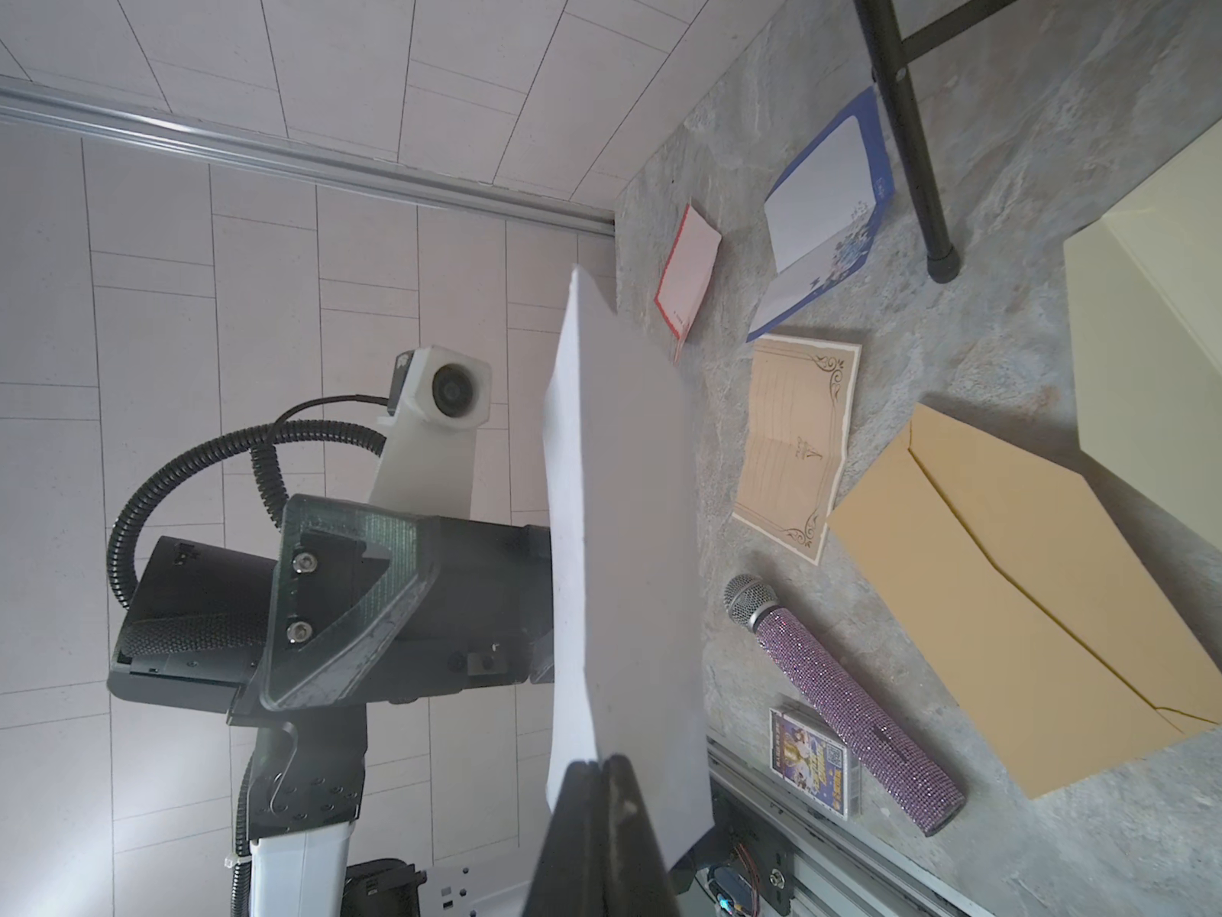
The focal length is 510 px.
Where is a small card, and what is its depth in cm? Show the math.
Pixel: (803, 374)
Edges: (778, 542), (808, 339)
Apparent span = sqrt((808 - 778)**2 + (542 - 339)**2) = 205 px
Real span ~ 18.7 cm
Depth = focal length * real span / apparent span = 510 * 18.7 / 205 = 46.5 cm
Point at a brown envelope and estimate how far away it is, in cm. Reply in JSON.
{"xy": [981, 539], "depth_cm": 35.1}
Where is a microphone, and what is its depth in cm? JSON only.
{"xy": [926, 794], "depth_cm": 36.1}
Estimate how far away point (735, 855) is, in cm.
56.9
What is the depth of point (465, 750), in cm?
79.9
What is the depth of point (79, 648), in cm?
63.0
